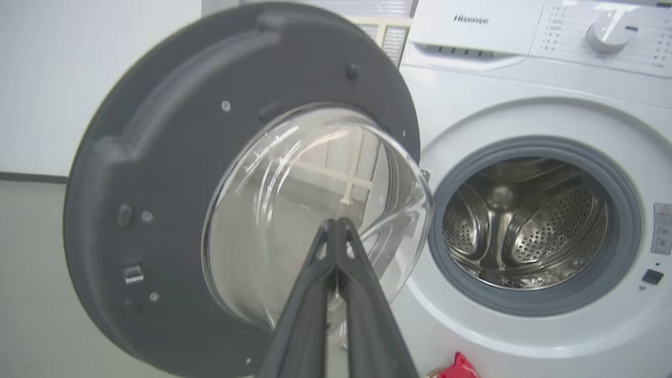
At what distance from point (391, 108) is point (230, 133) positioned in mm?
235

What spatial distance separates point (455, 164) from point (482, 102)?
0.404 feet

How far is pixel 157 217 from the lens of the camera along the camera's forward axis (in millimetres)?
223

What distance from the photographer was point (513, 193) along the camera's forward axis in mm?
809

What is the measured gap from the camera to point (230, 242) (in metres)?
0.27

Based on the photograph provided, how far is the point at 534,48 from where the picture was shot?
409 millimetres

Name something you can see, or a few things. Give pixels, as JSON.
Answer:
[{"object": "white wall", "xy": [79, 79]}, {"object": "glass", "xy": [315, 210]}]

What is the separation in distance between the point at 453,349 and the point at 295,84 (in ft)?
2.10

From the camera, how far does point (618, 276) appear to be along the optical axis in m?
0.43

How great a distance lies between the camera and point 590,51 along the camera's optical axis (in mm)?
378

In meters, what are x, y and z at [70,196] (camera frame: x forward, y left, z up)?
(0.199, 0.219, 0.004)

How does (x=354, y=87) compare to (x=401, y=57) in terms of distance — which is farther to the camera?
(x=401, y=57)

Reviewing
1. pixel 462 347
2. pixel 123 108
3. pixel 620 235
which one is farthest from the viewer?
pixel 462 347

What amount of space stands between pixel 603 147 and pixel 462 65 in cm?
27.2

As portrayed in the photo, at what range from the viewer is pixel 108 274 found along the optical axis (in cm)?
21.3

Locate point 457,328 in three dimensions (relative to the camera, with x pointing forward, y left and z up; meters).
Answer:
(0.574, -0.270, -0.290)

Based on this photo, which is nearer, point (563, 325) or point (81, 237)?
point (81, 237)

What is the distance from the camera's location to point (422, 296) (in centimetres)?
60.4
